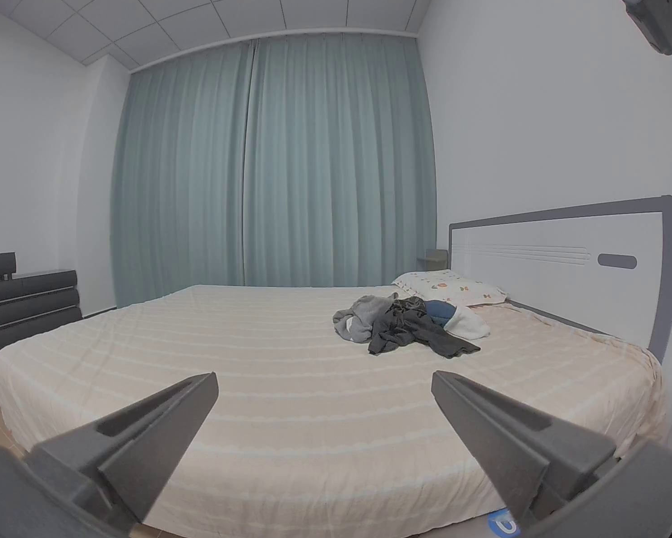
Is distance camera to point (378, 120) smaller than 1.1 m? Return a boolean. False
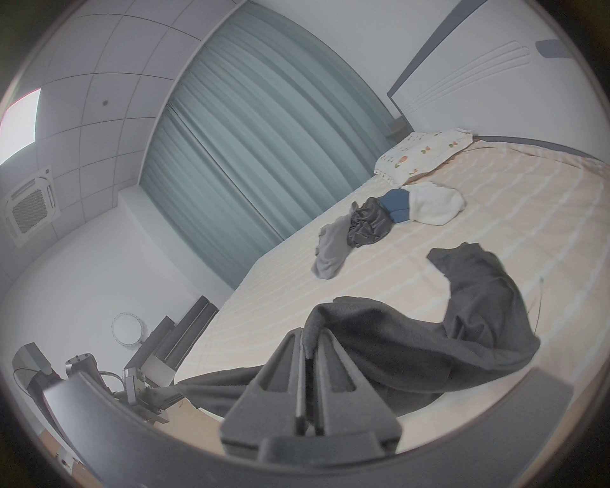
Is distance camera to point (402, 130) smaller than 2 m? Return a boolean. True
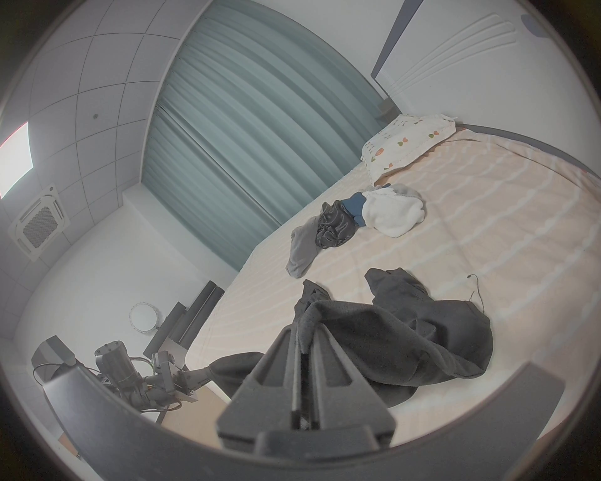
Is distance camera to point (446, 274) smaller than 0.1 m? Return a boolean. False
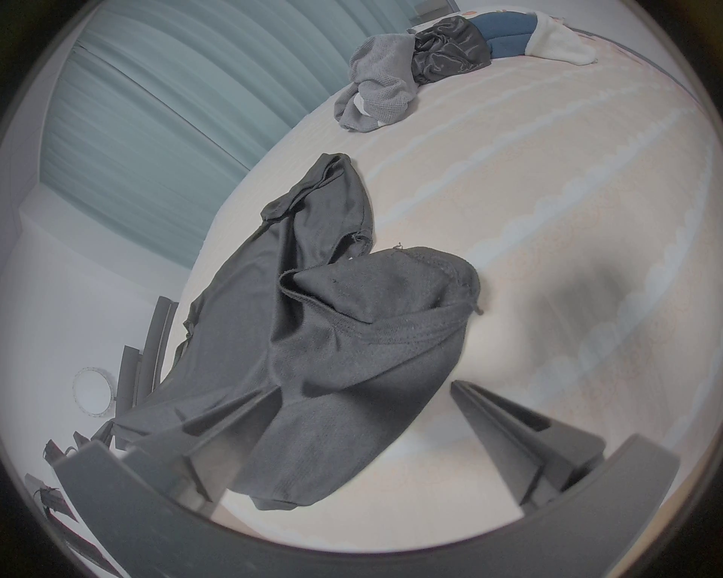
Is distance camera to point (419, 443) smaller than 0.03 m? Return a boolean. False
